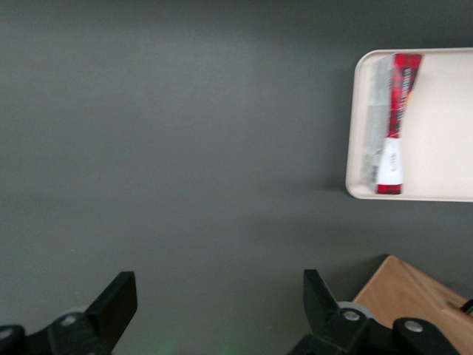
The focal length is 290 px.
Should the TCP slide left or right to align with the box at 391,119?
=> right
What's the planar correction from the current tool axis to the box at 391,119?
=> 24.3 cm to the right, then 10.0 cm up
